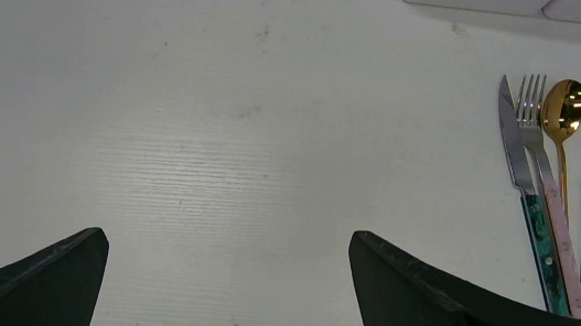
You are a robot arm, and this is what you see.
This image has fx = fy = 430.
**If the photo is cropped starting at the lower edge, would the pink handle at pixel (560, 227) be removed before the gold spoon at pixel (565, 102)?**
yes

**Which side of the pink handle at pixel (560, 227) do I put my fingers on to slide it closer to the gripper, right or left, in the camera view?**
right

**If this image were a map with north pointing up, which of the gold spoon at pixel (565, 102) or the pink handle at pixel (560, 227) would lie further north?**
the gold spoon

